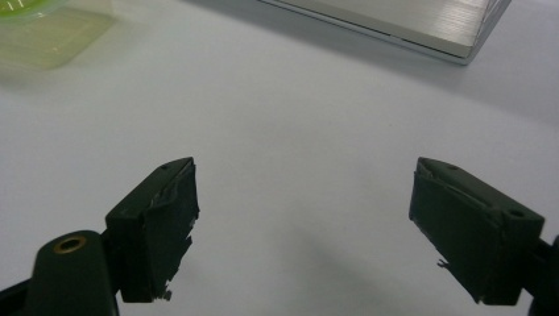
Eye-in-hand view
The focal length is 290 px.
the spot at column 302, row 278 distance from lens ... 13.3 cm
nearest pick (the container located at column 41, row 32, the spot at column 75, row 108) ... The spot at column 75, row 108
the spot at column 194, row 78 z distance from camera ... 21.5 cm
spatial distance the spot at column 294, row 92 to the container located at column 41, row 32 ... 23.1 cm
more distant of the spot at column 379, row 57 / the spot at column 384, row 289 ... The spot at column 379, row 57
